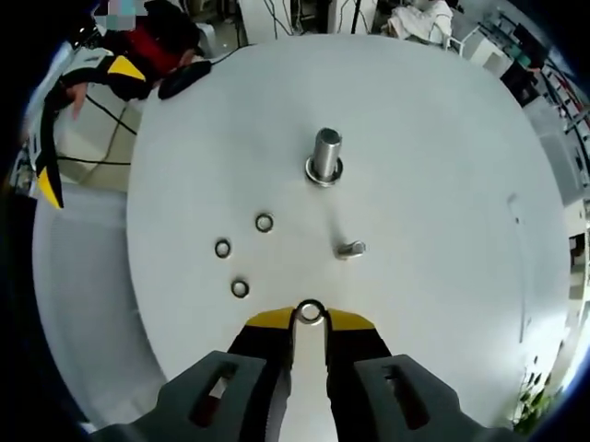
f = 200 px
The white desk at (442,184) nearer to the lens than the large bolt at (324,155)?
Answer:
No.
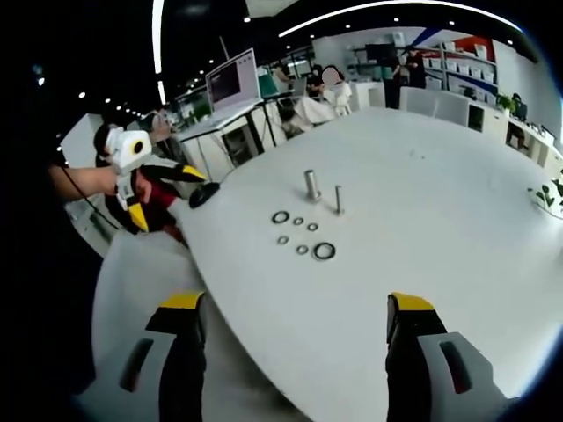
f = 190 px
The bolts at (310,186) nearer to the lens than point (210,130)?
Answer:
Yes.
